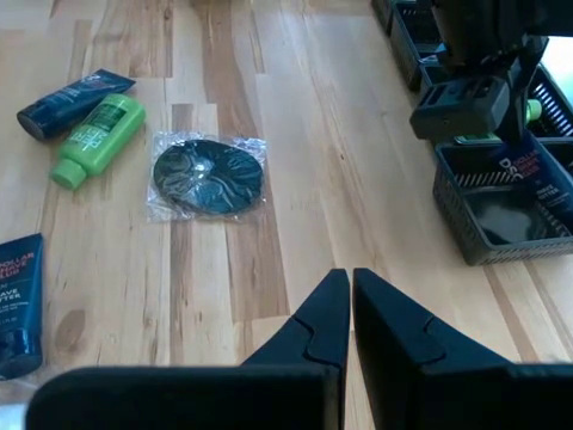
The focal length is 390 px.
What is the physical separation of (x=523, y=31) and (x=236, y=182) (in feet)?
0.801

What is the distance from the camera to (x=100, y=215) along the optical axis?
0.328 m

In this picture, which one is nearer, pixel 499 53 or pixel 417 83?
pixel 499 53

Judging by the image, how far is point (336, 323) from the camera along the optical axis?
7.2cm

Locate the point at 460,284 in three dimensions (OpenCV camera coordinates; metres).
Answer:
(0.151, 0.061, 0.325)

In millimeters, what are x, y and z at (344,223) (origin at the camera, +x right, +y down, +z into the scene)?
(53, 8, 346)

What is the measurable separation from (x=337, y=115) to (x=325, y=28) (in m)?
0.158

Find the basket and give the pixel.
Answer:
(490, 244)

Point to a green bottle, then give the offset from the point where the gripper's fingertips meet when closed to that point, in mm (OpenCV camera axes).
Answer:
[96, 141], offset (-178, -80, 230)

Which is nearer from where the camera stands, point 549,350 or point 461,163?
point 549,350

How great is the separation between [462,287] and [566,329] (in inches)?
3.74

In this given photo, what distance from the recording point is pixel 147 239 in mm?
321

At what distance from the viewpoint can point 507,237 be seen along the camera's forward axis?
0.353m

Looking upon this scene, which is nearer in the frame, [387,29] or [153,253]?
[153,253]

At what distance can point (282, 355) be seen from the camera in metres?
0.060

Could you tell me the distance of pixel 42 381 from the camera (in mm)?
261

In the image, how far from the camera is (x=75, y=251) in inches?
12.23

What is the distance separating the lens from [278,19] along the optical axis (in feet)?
1.631

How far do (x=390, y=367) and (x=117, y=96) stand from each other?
0.371m
